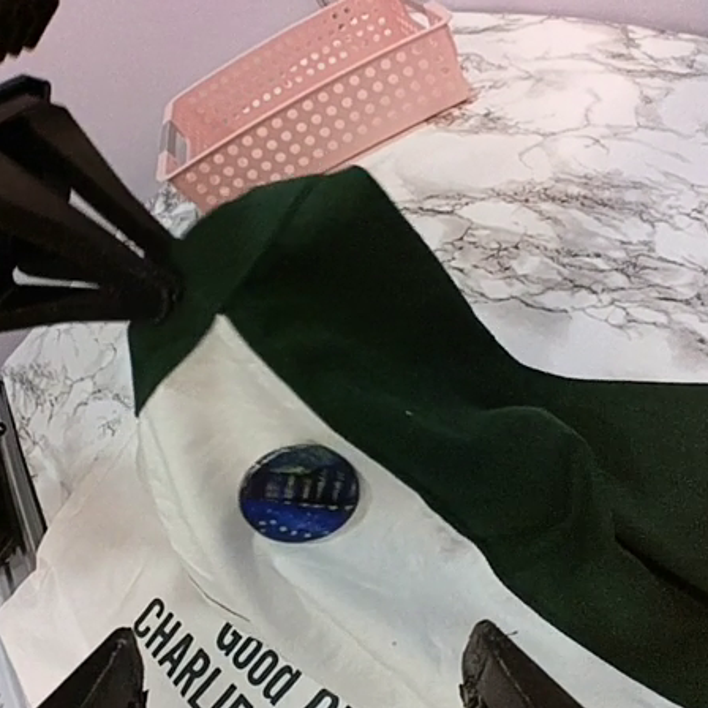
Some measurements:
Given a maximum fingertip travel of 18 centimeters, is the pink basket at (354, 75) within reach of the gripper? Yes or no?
No

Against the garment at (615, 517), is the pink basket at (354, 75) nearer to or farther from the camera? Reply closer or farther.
Farther

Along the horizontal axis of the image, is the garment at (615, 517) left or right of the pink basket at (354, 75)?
Right

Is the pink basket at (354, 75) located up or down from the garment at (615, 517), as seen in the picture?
Up

